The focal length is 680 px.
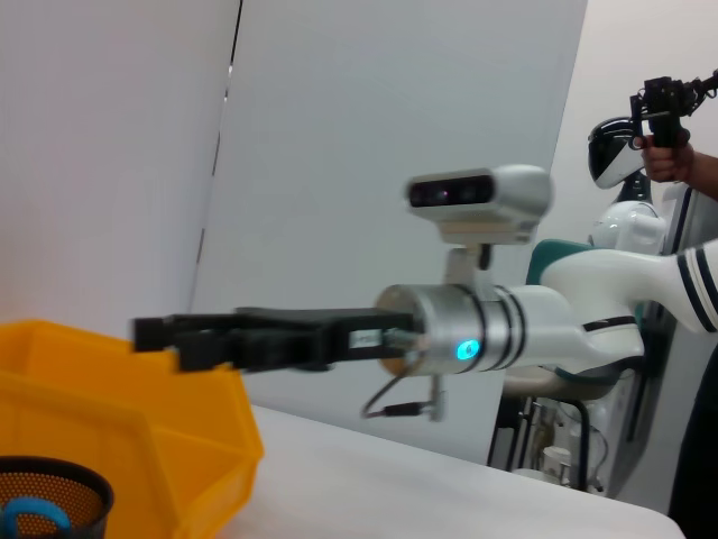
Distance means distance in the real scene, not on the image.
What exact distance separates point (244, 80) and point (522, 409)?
2034mm

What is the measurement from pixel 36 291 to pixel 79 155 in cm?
12.0

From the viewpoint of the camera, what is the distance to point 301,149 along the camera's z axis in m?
0.829

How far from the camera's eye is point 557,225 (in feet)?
7.880

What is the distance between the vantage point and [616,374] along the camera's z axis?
1423 mm

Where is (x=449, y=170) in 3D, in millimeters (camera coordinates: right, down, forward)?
(115, -120, 801)

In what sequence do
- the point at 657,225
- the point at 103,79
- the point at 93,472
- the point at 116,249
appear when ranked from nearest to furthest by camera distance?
the point at 93,472 < the point at 103,79 < the point at 116,249 < the point at 657,225

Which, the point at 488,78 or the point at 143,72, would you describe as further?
the point at 488,78

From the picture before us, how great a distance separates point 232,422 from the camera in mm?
530

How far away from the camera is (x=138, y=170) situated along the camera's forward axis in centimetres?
68.3

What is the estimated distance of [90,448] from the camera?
1.358 feet

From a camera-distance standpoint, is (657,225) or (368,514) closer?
(368,514)

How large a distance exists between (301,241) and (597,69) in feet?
6.235

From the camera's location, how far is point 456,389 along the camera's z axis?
82.1cm

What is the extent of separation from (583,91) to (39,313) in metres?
2.189

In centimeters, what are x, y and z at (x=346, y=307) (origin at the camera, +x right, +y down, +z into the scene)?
(-0.6, 4.2, 83.4)

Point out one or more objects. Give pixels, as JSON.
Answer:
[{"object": "cup", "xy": [45, 500]}]

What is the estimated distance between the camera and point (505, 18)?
0.780m
